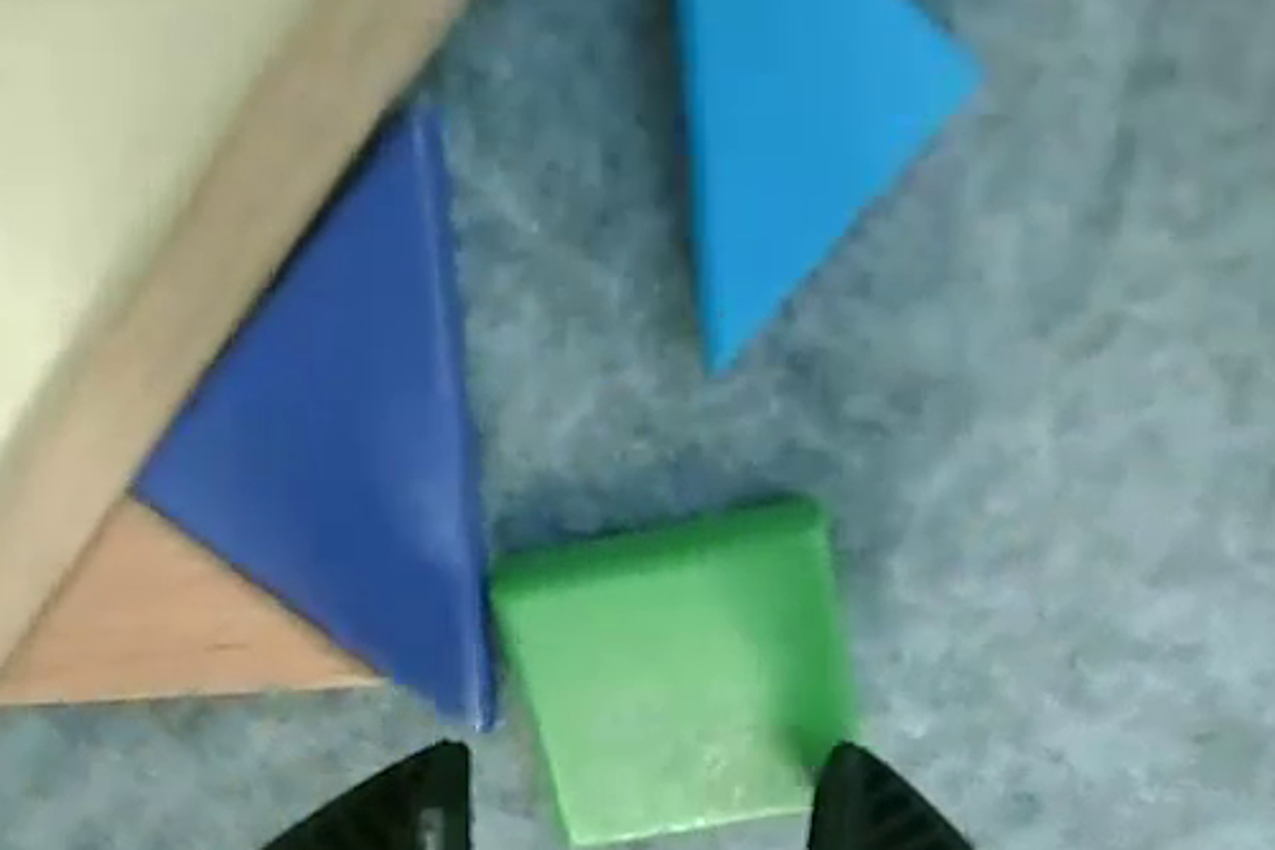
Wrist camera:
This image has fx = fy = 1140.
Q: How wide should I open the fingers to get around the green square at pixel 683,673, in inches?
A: 1.3 in
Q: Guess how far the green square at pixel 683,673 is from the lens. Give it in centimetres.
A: 12.1 cm
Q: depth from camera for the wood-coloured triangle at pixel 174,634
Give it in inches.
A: 4.9 in
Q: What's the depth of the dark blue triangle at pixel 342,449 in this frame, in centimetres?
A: 11.3 cm
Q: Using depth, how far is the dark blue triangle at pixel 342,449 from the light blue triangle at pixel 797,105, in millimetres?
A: 52 mm
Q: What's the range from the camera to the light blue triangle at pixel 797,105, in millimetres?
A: 97 mm
